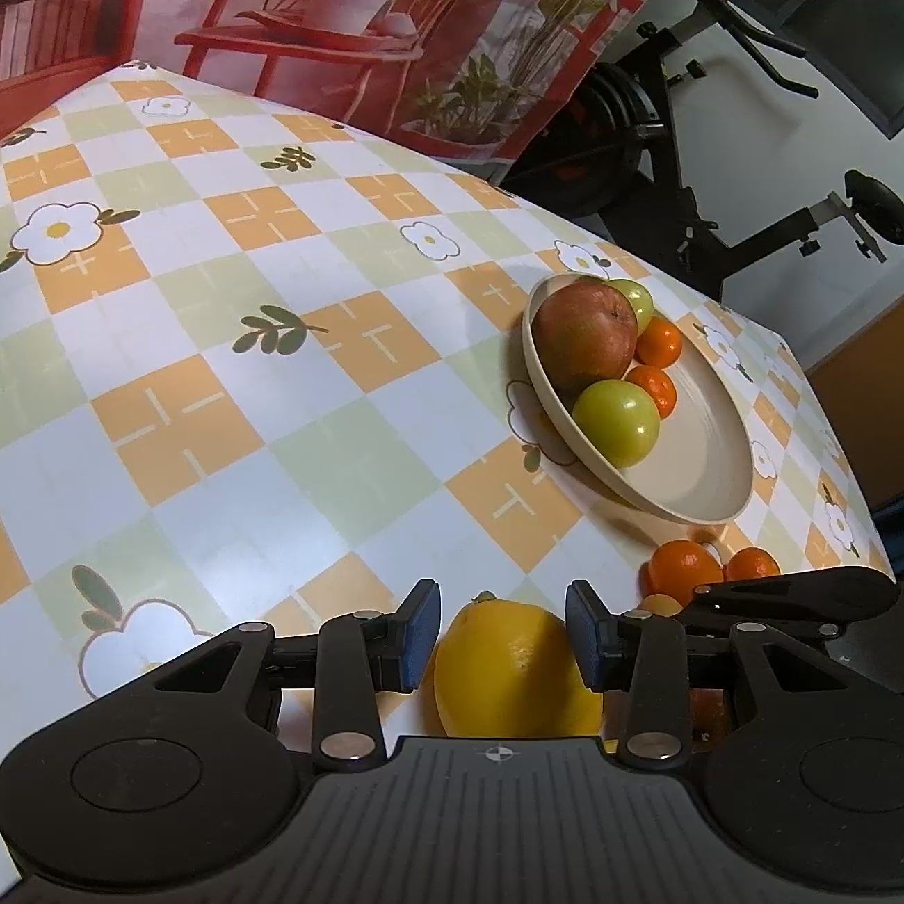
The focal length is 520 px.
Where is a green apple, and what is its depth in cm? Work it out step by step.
Position in the image: (613, 412)
Endpoints: (590, 386), (649, 451)
Size in pixels = √((649 − 590)² + (451 − 386)²) = 88 px
Real size ≈ 4.6 cm
Depth = focal length × real size ÷ size in pixels = 520 × 4.6 ÷ 88 = 27.2 cm
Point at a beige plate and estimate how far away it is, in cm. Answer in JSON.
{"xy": [698, 472], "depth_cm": 33.8}
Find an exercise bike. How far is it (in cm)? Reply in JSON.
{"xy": [578, 171], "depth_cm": 122.3}
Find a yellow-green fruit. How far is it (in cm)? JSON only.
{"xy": [505, 667], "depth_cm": 13.8}
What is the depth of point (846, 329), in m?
1.230
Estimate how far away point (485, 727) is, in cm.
13.5
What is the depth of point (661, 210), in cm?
114.7
